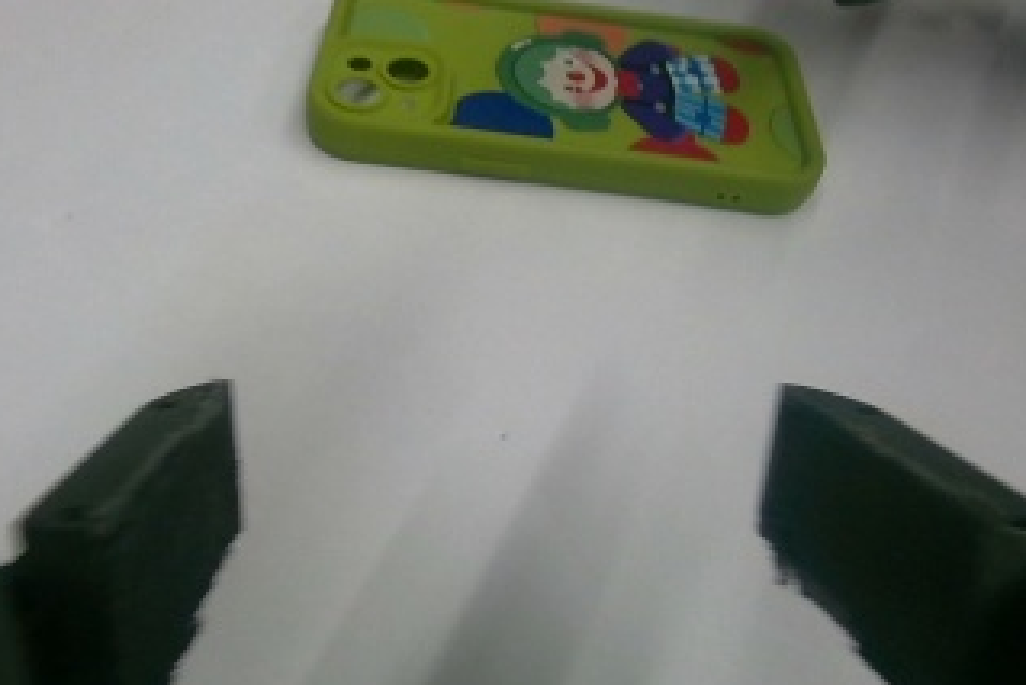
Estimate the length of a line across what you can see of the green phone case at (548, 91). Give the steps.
Actual size: about 15.0 cm
Opposite edges: (317, 62), (814, 126)
Size in pixels = sqrt((814 - 317)^2 + (126 - 62)^2) = 501 px
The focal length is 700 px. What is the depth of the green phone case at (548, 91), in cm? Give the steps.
Distance = focal length * actual size / size in pixels = 700 * 15.0 / 501 = 21.0 cm
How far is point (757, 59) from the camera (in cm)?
22.8
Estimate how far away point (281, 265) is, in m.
0.178
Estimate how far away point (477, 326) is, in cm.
17.4
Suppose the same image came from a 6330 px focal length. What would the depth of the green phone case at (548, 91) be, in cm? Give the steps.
Distance = focal length * actual size / size in pixels = 6330 * 15.0 / 501 = 189.5 cm
